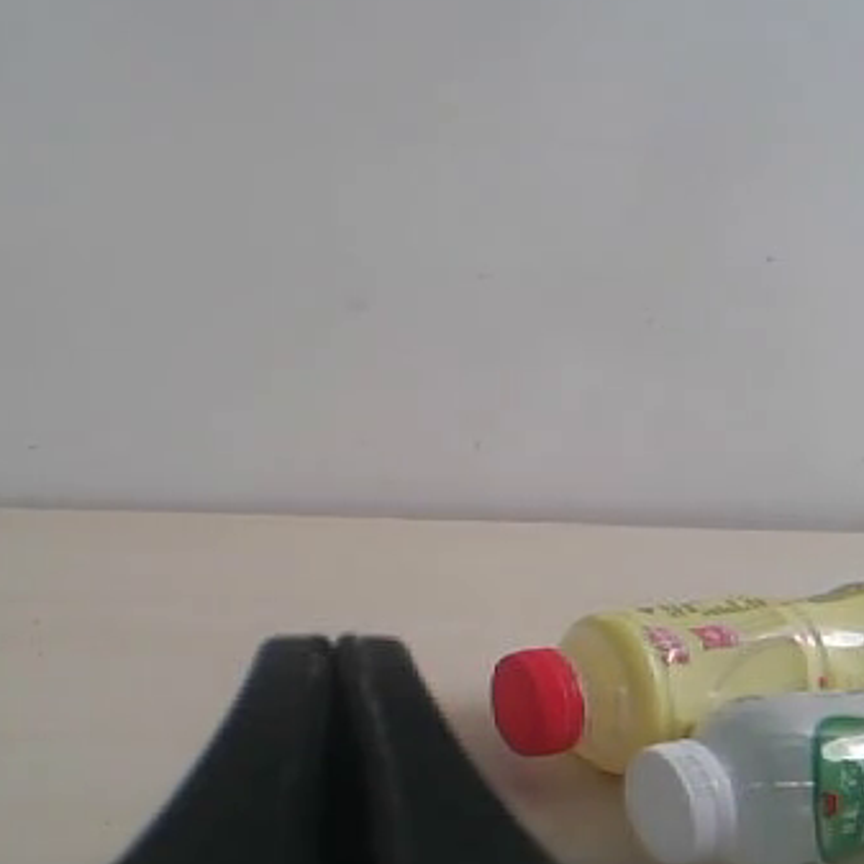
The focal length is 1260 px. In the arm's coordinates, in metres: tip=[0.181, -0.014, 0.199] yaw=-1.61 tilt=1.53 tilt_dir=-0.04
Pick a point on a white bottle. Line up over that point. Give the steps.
White bottle: pixel (788, 785)
Where the gripper would land: below the picture
Offset right in the picture: about 0.173 m
Offset up in the picture: about 0.253 m
Picture right, in the arm's axes = (cos(yaw), sin(yaw)) = (cos(-1.61), sin(-1.61)) = (-0.039, -0.999)
Picture up, in the arm's axes = (-sin(yaw), cos(yaw)) = (0.999, -0.039)
Move = offset right * picture right + offset up * picture up = 0.173 * (-0.039, -0.999) + 0.253 * (0.999, -0.039) = (0.246, -0.183) m
Goal = tip + move = (0.181, -0.014) + (0.246, -0.183) = (0.427, -0.197) m
Length of the move = sqrt(0.246^2 + (-0.183)^2) = 0.307 m
Already lined up (within 0.02 m)? 0.307 >= 0.02, so no
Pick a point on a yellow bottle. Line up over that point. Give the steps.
Yellow bottle: pixel (634, 675)
Where the gripper would land: below the picture
Offset right in the picture: about 0.134 m
Offset up in the picture: about 0.311 m
Picture right, in the arm's axes = (cos(yaw), sin(yaw)) = (cos(-1.61), sin(-1.61)) = (-0.039, -0.999)
Picture up, in the arm's axes = (-sin(yaw), cos(yaw)) = (0.999, -0.039)
Move = offset right * picture right + offset up * picture up = 0.134 * (-0.039, -0.999) + 0.311 * (0.999, -0.039) = (0.305, -0.146) m
Goal = tip + move = (0.181, -0.014) + (0.305, -0.146) = (0.486, -0.160) m
Length of the move = sqrt(0.305^2 + (-0.146)^2) = 0.338 m
Already lined up (within 0.02 m)? 0.338 >= 0.02, so no
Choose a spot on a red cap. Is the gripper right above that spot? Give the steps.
Red cap: pixel (537, 706)
Where the gripper would land: below the picture
Offset right in the picture: about 0.097 m
Offset up in the picture: about 0.308 m
Picture right, in the arm's axes = (cos(yaw), sin(yaw)) = (cos(-1.61), sin(-1.61)) = (-0.039, -0.999)
Picture up, in the arm's axes = (-sin(yaw), cos(yaw)) = (0.999, -0.039)
Move = offset right * picture right + offset up * picture up = 0.097 * (-0.039, -0.999) + 0.308 * (0.999, -0.039) = (0.304, -0.109) m
Goal = tip + move = (0.181, -0.014) + (0.304, -0.109) = (0.485, -0.123) m
Length of the move = sqrt(0.304^2 + (-0.109)^2) = 0.323 m
Lined up (within 0.02 m)? 0.323 >= 0.02, so no
